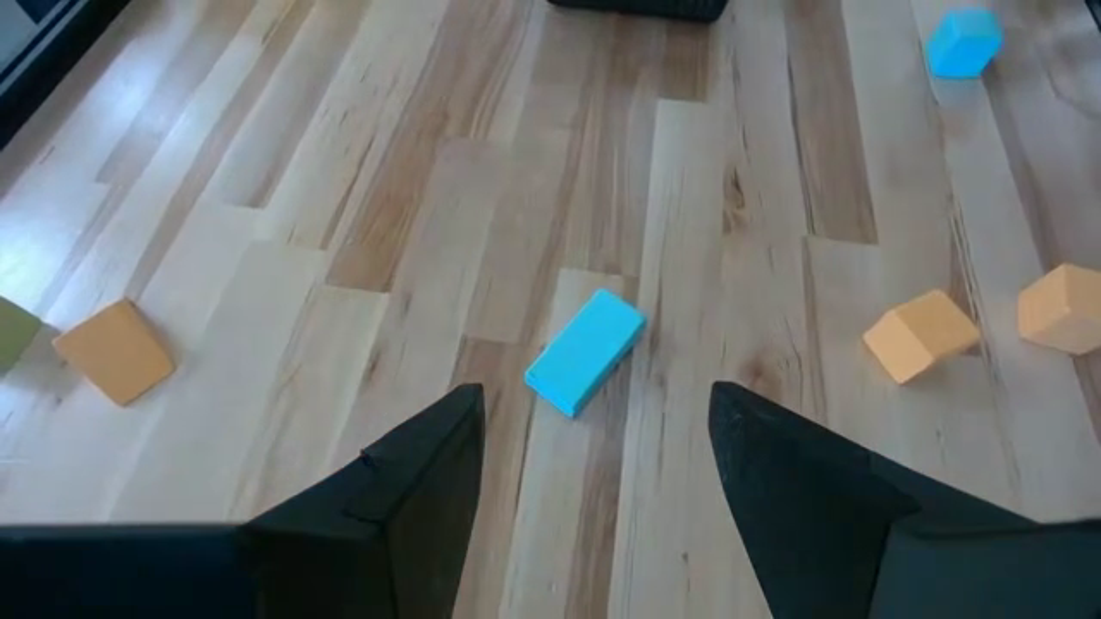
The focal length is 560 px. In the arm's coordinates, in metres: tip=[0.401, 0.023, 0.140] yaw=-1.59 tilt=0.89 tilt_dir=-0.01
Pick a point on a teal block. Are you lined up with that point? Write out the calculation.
Teal block: at (568, 372)
Going straight down, the gripper lands at: (582, 539)
Gap right in the image ≈ -0.005 m
Gap up in the image ≈ 0.071 m
Image right, in the arm's axes = (cos(yaw), sin(yaw)) = (cos(-1.59), sin(-1.59)) = (-0.019, -1.000)
Image up, in the arm's axes = (-sin(yaw), cos(yaw)) = (1.000, -0.019)
Move = gap right · image right + gap up · image up = -0.005 · (-0.019, -1.000) + 0.071 · (1.000, -0.019) = (0.071, 0.004) m
Target = tip + move = (0.401, 0.023) + (0.071, 0.004) = (0.472, 0.027) m
Distance to move = √(0.071² + 0.004²) = 0.071 m
Lined up (within 0.02 m)? 0.071 ≥ 0.02, so no
